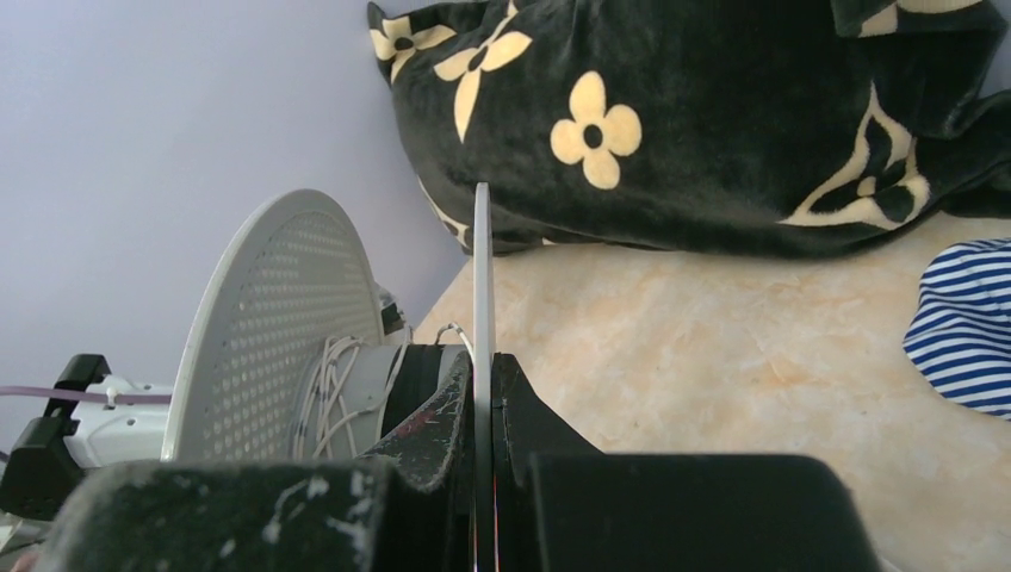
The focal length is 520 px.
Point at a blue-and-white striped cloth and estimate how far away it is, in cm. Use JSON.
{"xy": [956, 344], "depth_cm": 35.0}
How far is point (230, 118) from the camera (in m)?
0.706
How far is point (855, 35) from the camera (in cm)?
36.6
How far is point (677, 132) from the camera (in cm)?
43.2
